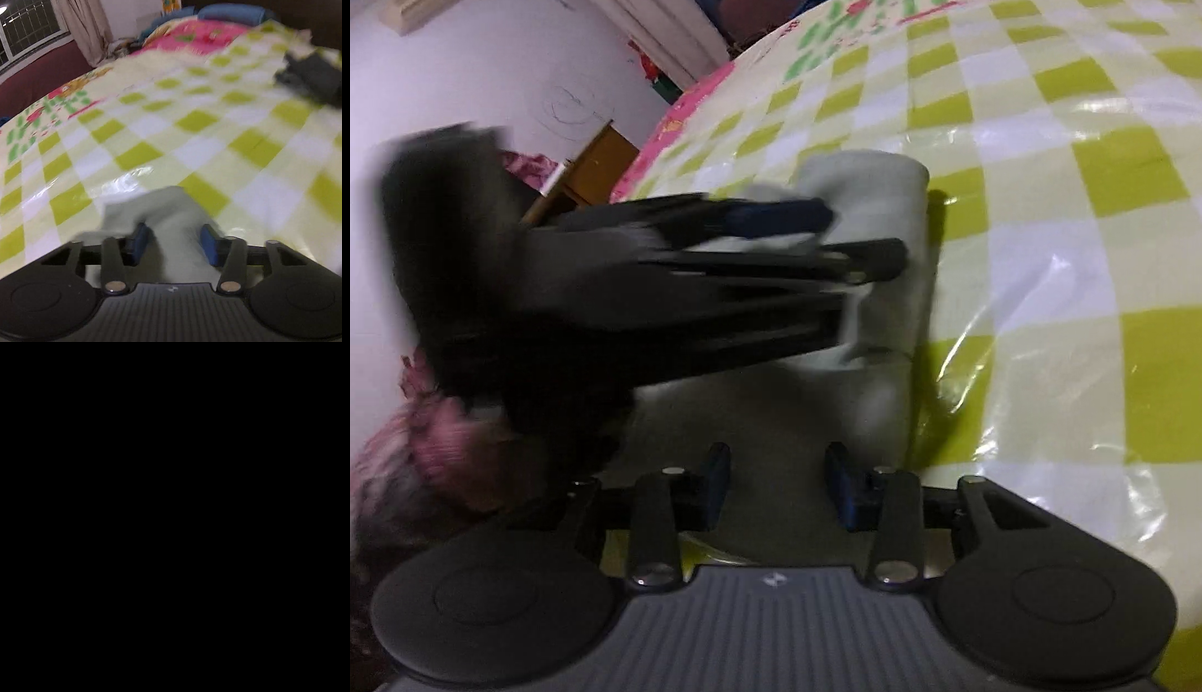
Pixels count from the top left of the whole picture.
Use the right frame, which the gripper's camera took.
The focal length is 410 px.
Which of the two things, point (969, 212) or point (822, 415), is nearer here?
point (822, 415)

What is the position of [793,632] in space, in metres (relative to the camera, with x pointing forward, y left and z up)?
(0.043, -0.002, -0.036)

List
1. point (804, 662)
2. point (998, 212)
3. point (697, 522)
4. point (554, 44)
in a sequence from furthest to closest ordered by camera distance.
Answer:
point (554, 44) > point (998, 212) > point (697, 522) > point (804, 662)

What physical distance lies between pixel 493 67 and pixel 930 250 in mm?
2147

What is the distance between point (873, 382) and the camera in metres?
0.15

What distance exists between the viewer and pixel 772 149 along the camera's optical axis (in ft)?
1.27

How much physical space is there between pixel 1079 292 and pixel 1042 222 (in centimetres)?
4.2

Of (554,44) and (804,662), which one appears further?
(554,44)

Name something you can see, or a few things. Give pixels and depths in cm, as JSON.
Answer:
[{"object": "green-and-white checked plastic sheet", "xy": [1055, 233], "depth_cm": 14.0}, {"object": "wooden cabinet", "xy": [597, 161], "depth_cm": 132.5}, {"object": "pale grey pants", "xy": [868, 204], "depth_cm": 19.3}]

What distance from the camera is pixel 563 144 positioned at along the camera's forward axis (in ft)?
5.07

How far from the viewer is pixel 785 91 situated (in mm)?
483

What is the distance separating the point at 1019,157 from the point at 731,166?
326 millimetres

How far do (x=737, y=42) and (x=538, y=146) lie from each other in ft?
3.42

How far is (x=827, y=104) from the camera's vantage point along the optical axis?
0.37 m

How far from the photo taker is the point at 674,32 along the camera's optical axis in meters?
1.58

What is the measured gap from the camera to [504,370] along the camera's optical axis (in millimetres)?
87

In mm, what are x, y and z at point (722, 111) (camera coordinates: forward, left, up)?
(643, 94, 420)

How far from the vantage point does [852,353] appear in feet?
0.50
